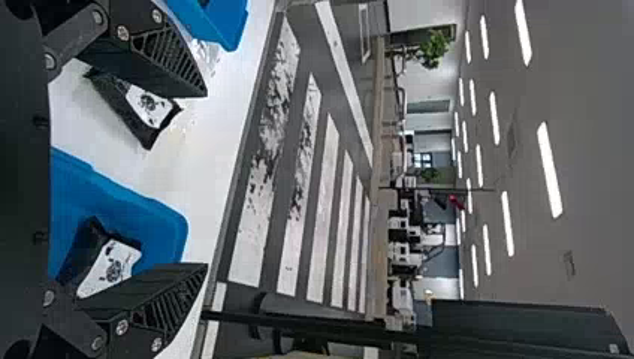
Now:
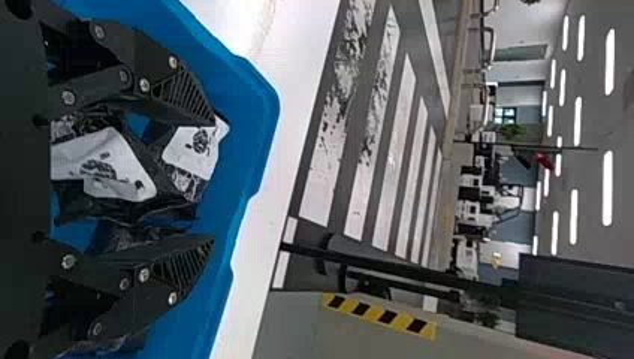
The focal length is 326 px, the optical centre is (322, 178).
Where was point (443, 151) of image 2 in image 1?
[370, 199]
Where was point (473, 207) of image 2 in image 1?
[403, 247]
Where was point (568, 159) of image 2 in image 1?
[475, 199]
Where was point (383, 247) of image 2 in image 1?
[318, 299]
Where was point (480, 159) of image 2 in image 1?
[405, 202]
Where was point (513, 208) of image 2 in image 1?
[438, 245]
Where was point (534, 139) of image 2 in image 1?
[449, 181]
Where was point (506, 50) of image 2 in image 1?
[417, 103]
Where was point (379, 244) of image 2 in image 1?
[313, 297]
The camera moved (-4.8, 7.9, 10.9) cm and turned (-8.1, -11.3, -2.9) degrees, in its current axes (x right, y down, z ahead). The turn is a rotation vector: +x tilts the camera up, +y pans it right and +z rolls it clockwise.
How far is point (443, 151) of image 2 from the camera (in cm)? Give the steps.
In image 1: (370, 199)
Lens distortion: small
With the camera's turn undone = (370, 199) rotated by (8.1, 11.3, 2.9) degrees = (439, 157)
Disparity in y = 157 - 151 = 6 px, too small to triangulate
Depth by eye ≈ 659.5 cm
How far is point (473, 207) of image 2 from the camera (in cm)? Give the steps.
In image 1: (403, 247)
Lens distortion: small
With the camera's turn undone = (403, 247) rotated by (8.1, 11.3, 2.9) degrees = (470, 209)
Disparity in x = 470 - 473 = -3 px, too small to triangulate
Depth by eye ≈ 883.0 cm
